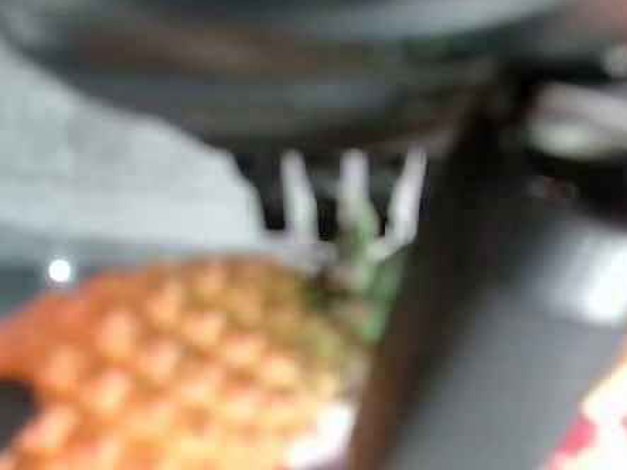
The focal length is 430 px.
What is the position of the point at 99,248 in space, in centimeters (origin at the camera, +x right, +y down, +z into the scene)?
(-28.6, 2.1, 61.8)

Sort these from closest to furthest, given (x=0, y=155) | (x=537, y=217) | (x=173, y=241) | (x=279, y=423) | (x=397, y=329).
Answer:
(x=537, y=217)
(x=397, y=329)
(x=279, y=423)
(x=0, y=155)
(x=173, y=241)

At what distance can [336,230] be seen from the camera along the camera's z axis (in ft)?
0.50

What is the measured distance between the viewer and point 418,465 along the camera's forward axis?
0.07 metres

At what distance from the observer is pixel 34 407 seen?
132 mm

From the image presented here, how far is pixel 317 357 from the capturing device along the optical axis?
151 mm

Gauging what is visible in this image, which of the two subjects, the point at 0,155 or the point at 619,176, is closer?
the point at 619,176

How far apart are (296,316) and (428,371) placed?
0.305 feet

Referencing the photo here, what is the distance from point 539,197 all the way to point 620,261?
11mm

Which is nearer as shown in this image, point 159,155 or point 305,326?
point 305,326

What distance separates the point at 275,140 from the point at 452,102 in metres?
0.03

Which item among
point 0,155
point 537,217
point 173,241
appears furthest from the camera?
point 173,241

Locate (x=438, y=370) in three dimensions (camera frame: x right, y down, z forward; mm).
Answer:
(20, 21, 64)

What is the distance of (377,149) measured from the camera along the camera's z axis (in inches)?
2.98

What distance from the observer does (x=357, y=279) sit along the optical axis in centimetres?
16.3

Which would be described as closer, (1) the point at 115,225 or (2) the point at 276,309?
(2) the point at 276,309

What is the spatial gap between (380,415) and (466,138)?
0.176 ft

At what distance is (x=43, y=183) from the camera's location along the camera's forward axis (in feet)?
1.75

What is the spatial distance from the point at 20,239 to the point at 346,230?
54.3 cm

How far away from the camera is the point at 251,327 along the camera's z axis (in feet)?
0.49

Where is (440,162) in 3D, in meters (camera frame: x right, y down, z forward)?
(0.021, -0.012, 0.069)

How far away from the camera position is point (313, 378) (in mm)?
148

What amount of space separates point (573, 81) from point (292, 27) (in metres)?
0.03
